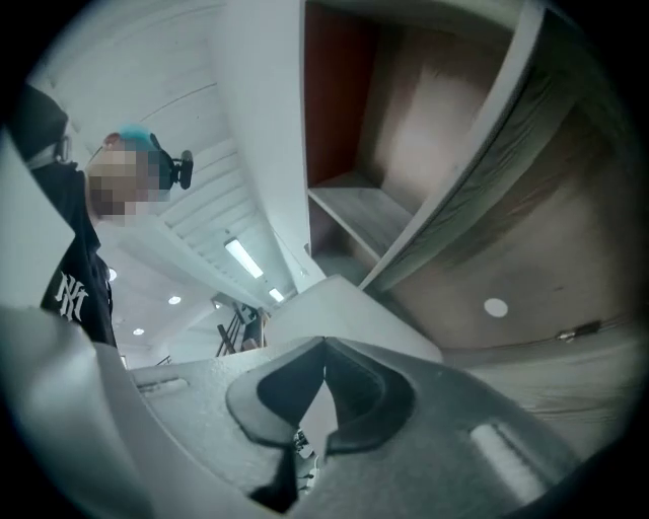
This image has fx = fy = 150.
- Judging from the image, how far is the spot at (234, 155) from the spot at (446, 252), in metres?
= 2.039
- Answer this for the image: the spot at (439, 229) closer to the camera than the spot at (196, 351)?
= Yes.
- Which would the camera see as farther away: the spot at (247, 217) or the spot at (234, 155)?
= spot at (247, 217)
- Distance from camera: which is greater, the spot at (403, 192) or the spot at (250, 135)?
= spot at (250, 135)
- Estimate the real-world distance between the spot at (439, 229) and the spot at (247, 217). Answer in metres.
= 2.494
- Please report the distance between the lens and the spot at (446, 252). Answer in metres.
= 0.247
